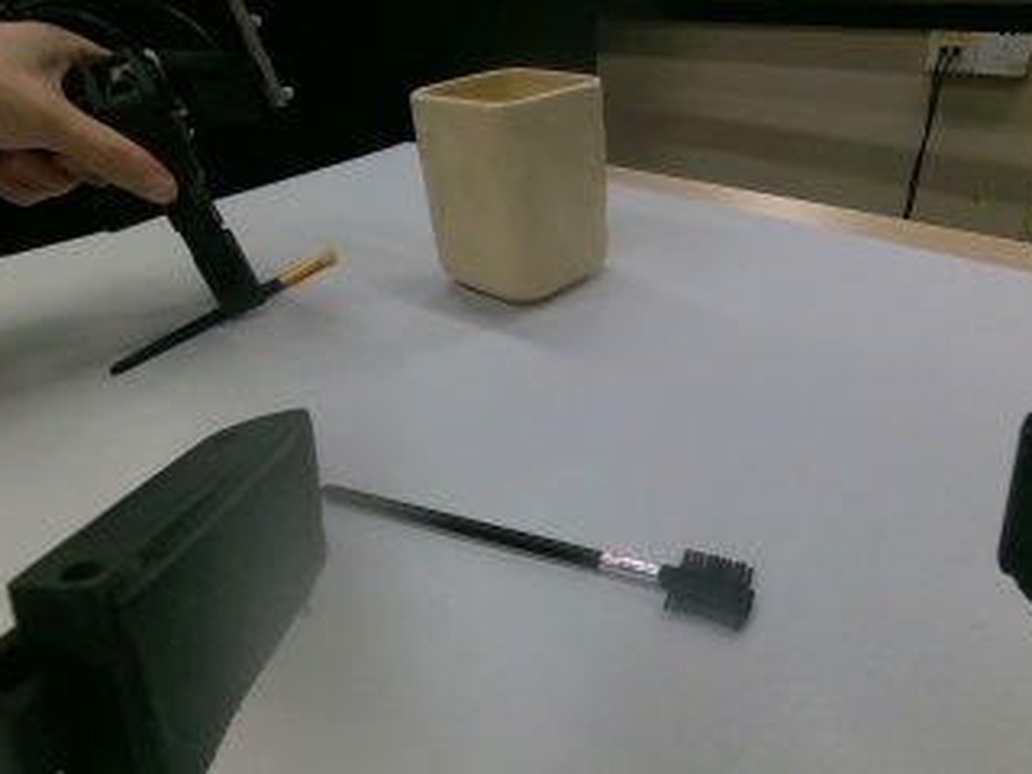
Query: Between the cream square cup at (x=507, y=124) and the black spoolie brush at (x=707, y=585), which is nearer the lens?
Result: the black spoolie brush
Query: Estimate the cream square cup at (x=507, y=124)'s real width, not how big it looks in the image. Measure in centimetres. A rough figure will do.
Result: roughly 10cm
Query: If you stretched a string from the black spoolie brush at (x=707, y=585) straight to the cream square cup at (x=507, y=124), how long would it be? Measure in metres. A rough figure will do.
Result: roughly 0.23m
